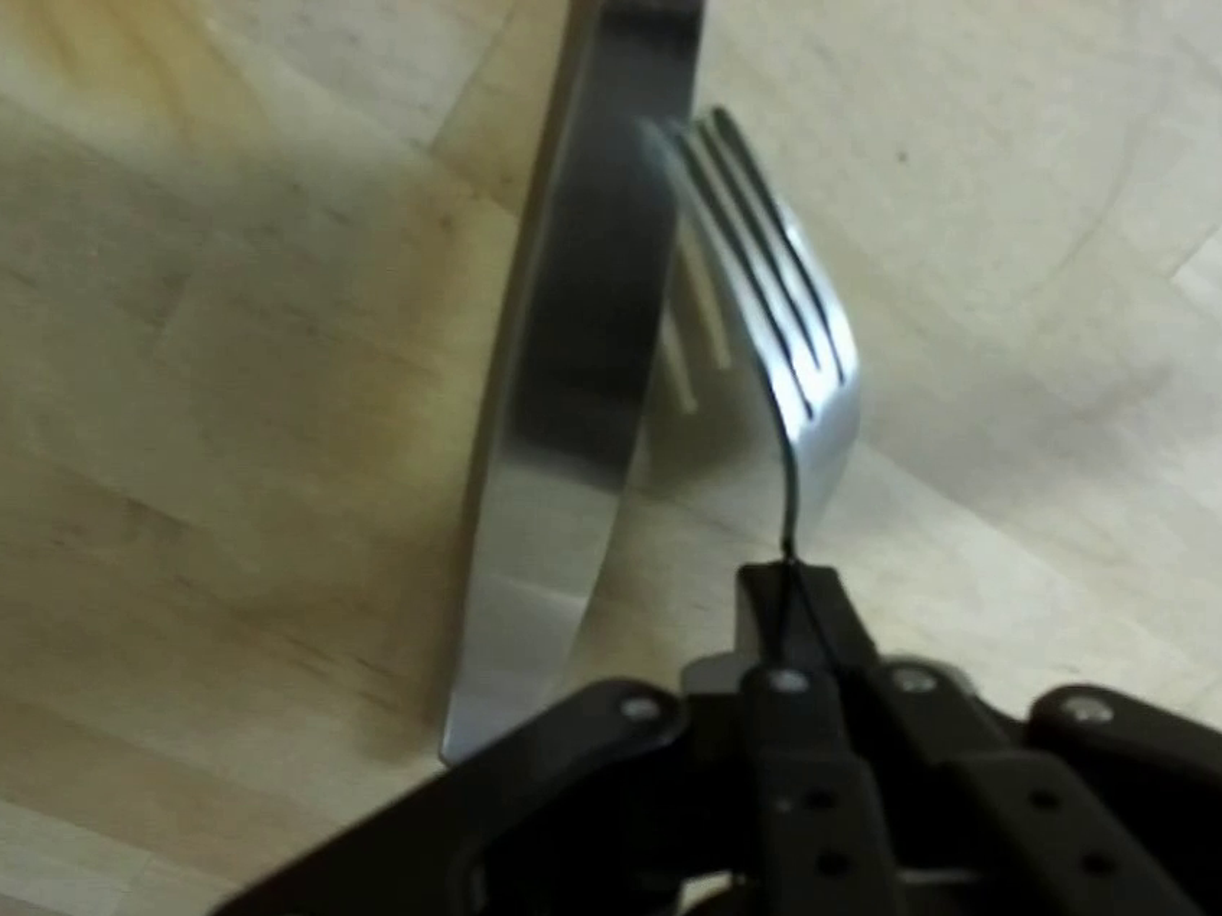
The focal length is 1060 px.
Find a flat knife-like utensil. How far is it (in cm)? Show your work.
Pixel: (569, 374)
Edges: (491, 362), (647, 394)
Size in pixels = √((647 − 491)² + (394 − 362)²) = 159 px
Real size ≈ 2.4 cm
Distance from the camera = focal length × real size / size in pixels = 1060 × 2.4 / 159 = 16.0 cm
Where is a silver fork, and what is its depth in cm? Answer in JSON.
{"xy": [802, 318], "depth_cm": 15.2}
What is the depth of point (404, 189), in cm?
14.6
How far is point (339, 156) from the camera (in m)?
0.143
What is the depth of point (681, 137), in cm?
14.3
